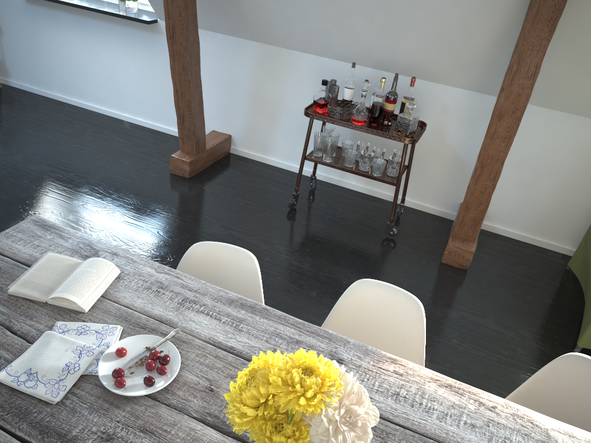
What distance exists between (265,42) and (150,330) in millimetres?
2863

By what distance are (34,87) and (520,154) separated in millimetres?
4409

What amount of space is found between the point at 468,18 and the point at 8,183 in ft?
10.3

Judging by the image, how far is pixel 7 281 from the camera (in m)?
1.56

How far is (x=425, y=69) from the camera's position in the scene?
336 centimetres

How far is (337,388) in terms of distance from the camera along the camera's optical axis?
0.93 metres

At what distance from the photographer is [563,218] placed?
138 inches

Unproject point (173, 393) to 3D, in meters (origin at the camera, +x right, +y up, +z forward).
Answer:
(-0.31, -0.43, 1.28)

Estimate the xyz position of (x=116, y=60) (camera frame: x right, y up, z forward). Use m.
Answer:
(-1.55, 1.39, 4.43)

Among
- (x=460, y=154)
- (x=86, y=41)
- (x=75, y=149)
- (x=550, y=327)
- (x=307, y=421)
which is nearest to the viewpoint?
(x=307, y=421)

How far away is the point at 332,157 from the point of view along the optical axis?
346cm

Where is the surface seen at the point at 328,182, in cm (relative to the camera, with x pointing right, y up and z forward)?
(27, 31, 411)

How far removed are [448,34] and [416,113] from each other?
683mm

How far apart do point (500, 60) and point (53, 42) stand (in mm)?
3815

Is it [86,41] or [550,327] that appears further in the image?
[86,41]

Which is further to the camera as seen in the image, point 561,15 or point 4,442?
point 561,15

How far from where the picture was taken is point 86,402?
1229 mm

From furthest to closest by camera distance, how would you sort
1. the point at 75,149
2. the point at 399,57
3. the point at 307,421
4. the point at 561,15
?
the point at 75,149 → the point at 399,57 → the point at 561,15 → the point at 307,421

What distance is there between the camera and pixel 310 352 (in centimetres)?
98

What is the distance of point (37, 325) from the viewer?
1.42 m

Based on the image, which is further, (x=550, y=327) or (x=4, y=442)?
(x=550, y=327)

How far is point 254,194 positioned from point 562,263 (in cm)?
220

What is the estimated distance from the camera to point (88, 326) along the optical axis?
4.68ft
